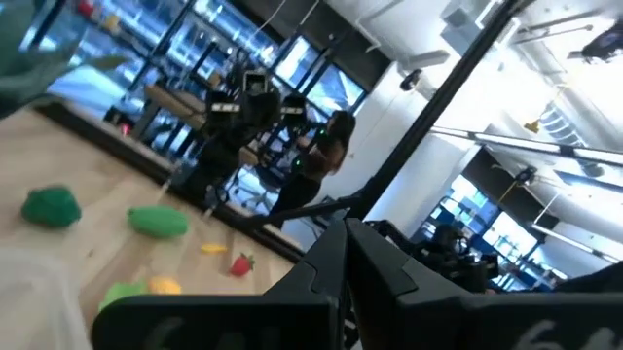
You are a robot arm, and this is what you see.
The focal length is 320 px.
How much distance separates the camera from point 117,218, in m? Around 0.483 metres
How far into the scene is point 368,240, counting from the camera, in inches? Around 3.4 inches
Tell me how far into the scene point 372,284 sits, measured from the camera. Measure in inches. Around 2.9 inches
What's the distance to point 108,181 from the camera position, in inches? Around 22.2 inches
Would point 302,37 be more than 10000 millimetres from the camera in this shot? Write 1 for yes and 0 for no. 0
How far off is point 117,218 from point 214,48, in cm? Around 404.0 centimetres
